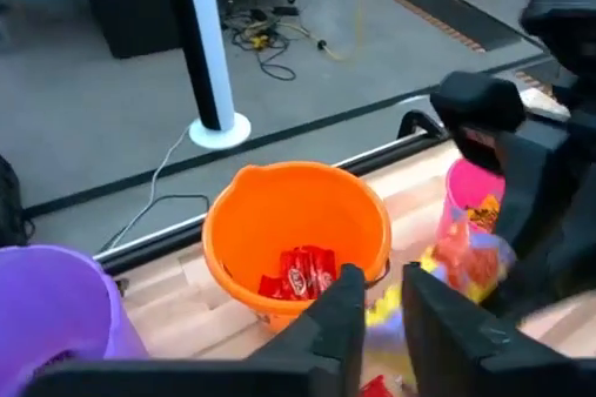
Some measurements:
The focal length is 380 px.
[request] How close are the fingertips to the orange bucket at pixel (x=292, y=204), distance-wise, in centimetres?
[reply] ~31.8 centimetres
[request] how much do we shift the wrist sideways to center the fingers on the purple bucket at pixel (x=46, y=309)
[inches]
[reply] 11.4 inches left
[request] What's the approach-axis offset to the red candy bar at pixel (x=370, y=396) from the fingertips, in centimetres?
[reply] ~19.2 centimetres
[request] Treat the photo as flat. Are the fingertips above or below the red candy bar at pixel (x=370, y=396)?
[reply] above
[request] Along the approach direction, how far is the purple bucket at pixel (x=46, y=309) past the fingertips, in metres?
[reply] ~0.199 metres
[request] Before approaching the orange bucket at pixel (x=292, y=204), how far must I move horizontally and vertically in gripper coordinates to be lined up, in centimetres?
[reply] 7.4 centimetres left and 7.8 centimetres down
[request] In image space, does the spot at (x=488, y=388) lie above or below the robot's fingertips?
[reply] below
